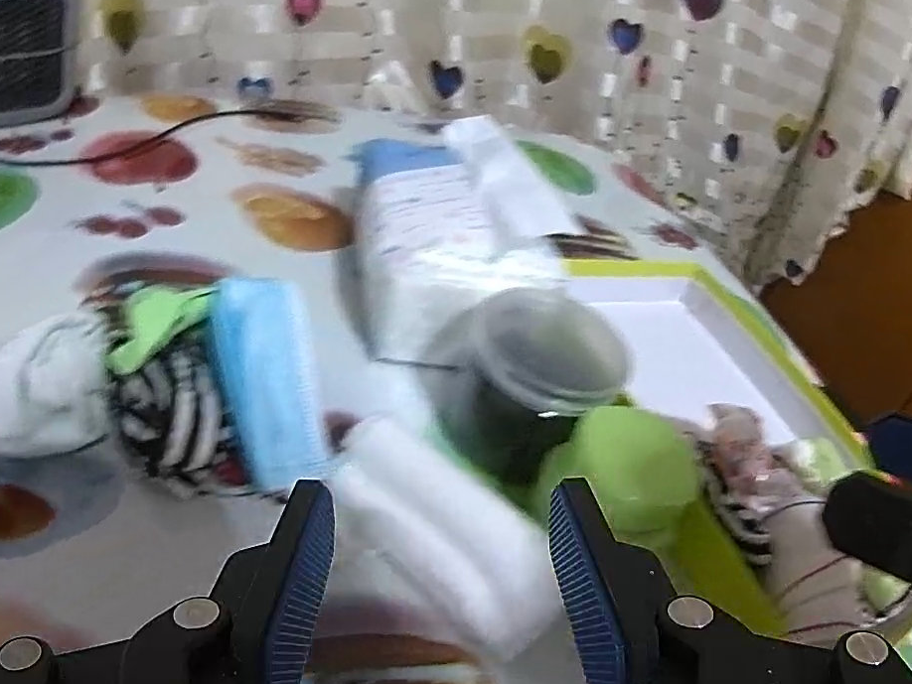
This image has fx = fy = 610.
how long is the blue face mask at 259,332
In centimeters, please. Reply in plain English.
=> The actual length of the blue face mask at 259,332 is close to 8.2 cm.
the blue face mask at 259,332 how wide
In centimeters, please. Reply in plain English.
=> Side to side, the width of the blue face mask at 259,332 is about 3.7 cm.
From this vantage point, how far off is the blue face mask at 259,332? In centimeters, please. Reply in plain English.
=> The blue face mask at 259,332 has a depth from the camera of 22.7 cm.
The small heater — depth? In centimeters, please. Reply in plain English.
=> The scene depth at the small heater is 34.1 cm.
